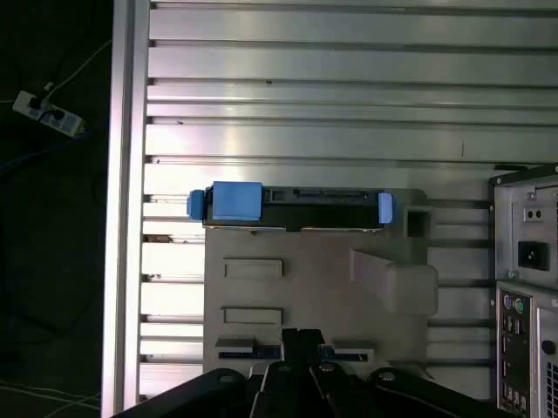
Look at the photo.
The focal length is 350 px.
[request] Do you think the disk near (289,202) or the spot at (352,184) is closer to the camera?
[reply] disk near (289,202)
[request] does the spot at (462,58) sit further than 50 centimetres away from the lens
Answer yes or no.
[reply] No.
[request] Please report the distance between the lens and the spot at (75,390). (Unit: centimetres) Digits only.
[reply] 114.5
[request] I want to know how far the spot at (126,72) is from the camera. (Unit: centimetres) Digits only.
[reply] 34.6
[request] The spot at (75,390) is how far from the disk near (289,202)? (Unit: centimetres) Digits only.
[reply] 131.9
